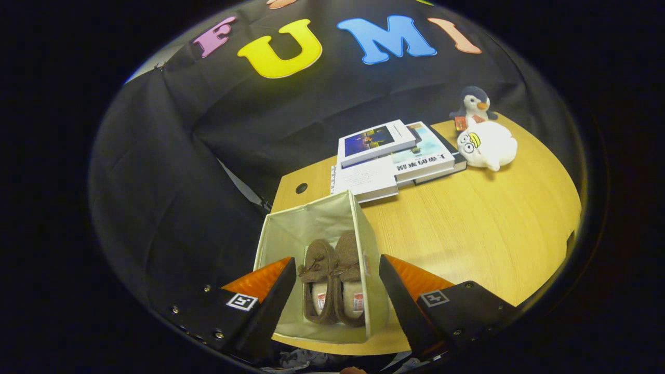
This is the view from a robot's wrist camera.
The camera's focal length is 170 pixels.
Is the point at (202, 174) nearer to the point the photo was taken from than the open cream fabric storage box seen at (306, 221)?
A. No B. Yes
A
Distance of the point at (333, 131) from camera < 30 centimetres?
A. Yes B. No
B
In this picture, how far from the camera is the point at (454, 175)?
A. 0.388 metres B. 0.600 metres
A
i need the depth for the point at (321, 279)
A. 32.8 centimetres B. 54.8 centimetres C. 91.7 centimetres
A
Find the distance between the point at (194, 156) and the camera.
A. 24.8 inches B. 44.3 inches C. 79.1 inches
A
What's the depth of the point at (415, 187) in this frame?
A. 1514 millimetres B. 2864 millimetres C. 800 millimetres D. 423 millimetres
D
